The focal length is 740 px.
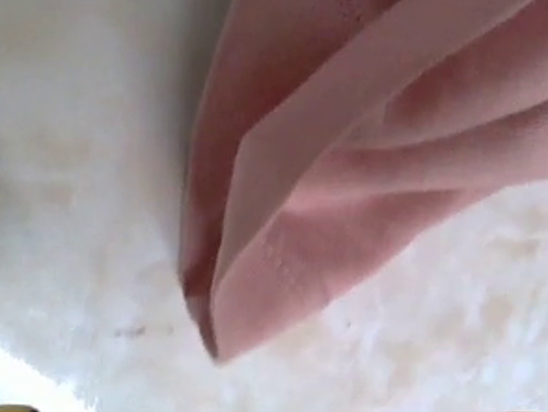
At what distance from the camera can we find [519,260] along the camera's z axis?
0.594 ft

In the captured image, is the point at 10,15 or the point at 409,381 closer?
the point at 10,15

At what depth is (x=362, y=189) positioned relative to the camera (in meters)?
0.13

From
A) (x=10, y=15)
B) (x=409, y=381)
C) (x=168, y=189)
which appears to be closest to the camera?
(x=10, y=15)

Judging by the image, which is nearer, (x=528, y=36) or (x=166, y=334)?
(x=528, y=36)

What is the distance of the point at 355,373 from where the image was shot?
170mm

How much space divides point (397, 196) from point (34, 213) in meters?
0.07

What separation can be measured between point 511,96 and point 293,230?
43 millimetres

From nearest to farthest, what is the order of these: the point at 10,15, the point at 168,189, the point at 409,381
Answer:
the point at 10,15 → the point at 168,189 → the point at 409,381

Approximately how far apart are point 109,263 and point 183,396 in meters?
0.04

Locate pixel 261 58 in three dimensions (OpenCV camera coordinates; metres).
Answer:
(-0.002, -0.024, 0.118)

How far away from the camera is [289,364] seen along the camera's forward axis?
0.16 m

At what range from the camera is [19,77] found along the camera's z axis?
0.348 feet

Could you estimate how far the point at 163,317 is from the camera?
0.14 meters

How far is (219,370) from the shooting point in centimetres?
15.0

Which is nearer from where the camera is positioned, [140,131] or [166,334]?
[140,131]

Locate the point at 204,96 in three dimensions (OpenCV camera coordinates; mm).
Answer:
(-11, -18, 119)

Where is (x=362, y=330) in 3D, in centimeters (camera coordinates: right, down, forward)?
(2.0, 2.8, 16.5)

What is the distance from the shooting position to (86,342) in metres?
0.13

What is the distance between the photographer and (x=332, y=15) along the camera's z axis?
120 mm

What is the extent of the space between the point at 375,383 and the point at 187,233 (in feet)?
0.23

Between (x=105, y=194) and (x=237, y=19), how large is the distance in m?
0.04

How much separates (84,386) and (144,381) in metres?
0.01
